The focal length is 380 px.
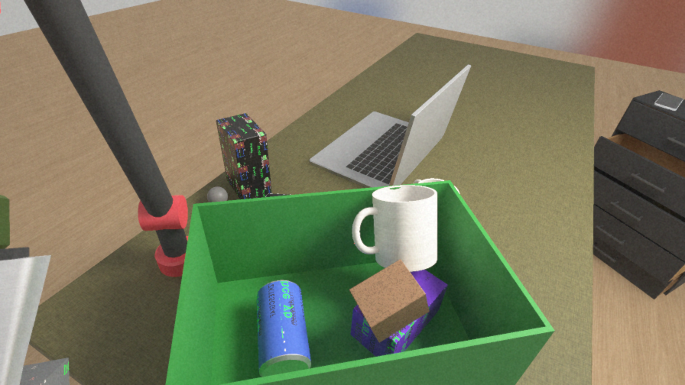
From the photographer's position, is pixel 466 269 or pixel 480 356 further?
pixel 466 269

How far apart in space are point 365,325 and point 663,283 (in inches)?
61.73

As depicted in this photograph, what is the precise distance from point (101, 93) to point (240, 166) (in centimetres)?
34.5

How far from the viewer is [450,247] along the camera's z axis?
1.944ft

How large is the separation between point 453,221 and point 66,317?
0.60 metres

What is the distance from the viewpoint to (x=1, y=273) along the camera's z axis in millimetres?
194

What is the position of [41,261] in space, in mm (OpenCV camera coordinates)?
(-168, 39, 210)

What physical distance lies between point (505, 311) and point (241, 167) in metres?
0.51

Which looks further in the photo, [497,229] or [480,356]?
[497,229]

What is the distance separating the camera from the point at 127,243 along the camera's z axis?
2.229 ft

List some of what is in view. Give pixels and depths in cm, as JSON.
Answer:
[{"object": "mug", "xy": [402, 227], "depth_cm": 49.4}, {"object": "can", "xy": [281, 329], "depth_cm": 48.6}, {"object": "box", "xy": [390, 300], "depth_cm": 45.0}]

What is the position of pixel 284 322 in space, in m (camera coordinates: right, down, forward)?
(-0.077, 0.171, 0.494)

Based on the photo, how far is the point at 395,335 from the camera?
0.49 meters

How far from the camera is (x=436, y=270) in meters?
0.66

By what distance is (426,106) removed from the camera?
27.91 inches

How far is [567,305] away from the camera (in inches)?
24.32

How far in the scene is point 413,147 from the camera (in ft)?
2.58

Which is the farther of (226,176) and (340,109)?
(340,109)
